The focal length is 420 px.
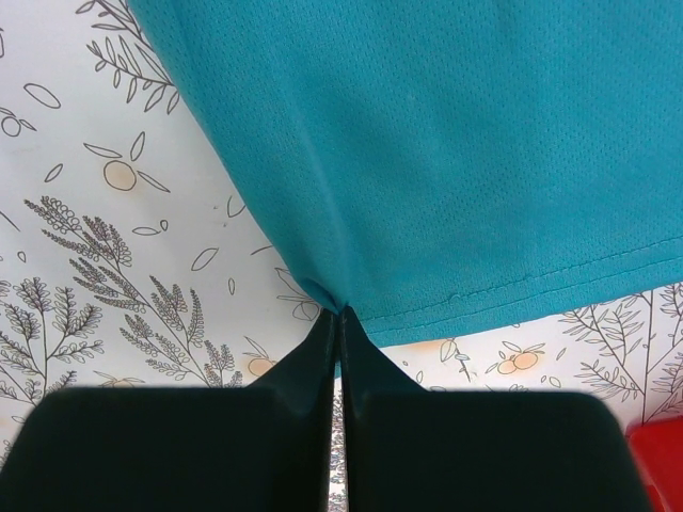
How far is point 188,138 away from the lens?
0.113 meters

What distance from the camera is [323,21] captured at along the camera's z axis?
0.320 feet

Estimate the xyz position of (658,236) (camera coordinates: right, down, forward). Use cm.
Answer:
(10.2, -0.8, 13.4)

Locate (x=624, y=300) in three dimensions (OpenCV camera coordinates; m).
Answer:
(0.103, 0.014, 0.151)

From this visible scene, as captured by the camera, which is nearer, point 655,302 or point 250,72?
point 250,72

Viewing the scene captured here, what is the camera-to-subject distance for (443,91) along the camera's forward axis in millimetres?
107

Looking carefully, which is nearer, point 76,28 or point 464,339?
point 76,28

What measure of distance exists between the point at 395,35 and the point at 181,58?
5.2 cm

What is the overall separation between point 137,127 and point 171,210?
0.026 metres

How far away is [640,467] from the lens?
18.7 cm

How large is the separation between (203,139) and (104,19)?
34mm

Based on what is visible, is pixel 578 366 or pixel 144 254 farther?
pixel 578 366

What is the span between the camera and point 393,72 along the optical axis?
0.104 metres

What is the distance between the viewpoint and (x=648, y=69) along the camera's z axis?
0.341 feet

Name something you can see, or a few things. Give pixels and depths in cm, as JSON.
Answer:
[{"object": "fabric", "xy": [448, 149], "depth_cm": 11.6}]

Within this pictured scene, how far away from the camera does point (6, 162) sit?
11.6 cm

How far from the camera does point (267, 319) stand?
0.153m

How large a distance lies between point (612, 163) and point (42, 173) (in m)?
0.162
